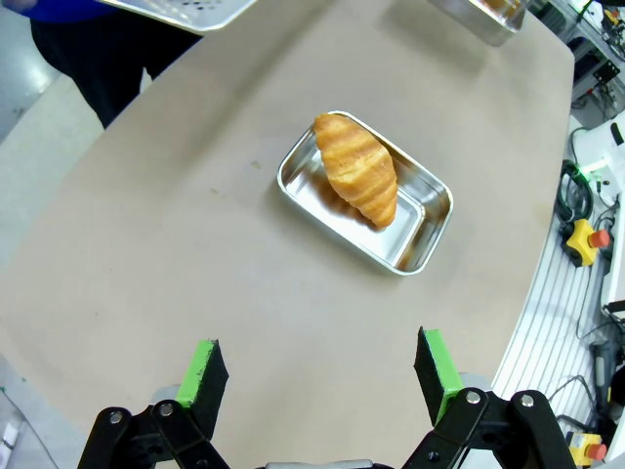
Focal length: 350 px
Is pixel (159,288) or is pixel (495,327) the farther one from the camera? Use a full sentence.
Given pixel (159,288) and pixel (495,327), the farther one from the lens is pixel (495,327).
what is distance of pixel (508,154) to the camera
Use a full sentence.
The photo places pixel (508,154) at a depth of 0.503 m.
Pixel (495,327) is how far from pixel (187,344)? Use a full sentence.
Pixel (495,327) lies at a distance from pixel (187,344) of about 0.386 m.
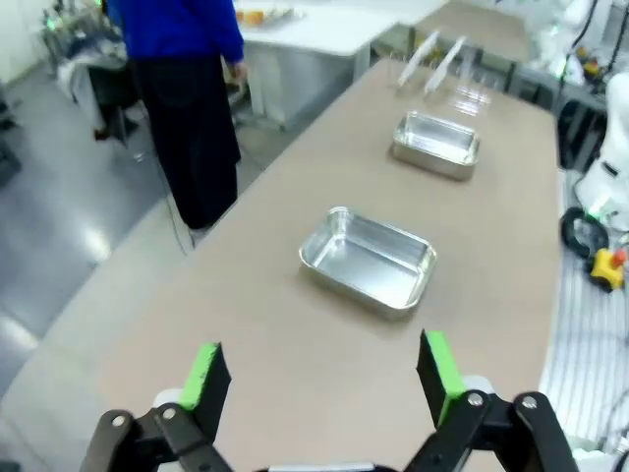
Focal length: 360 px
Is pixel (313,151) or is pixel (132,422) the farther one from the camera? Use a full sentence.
Given pixel (313,151) and pixel (132,422), the farther one from the lens is pixel (313,151).
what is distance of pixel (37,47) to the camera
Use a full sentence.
The photo places pixel (37,47) at a depth of 3.271 m.
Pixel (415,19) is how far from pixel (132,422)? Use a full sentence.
Pixel (415,19) lies at a distance from pixel (132,422) of about 1.973 m.
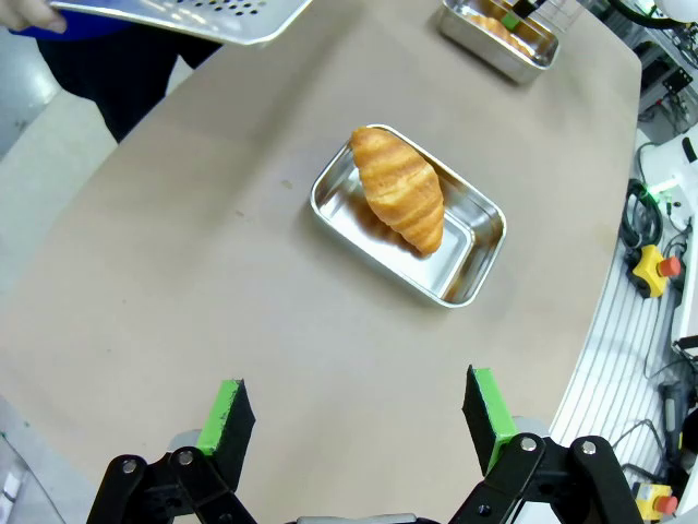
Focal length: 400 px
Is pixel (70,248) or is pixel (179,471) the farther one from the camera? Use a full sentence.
Given pixel (70,248) and pixel (179,471), the farther one from the lens is pixel (70,248).
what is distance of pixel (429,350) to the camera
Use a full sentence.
The photo places pixel (429,350) at a depth of 0.398 m.
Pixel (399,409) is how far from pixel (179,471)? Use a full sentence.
Pixel (399,409) lies at a distance from pixel (179,471) of about 0.318 m.
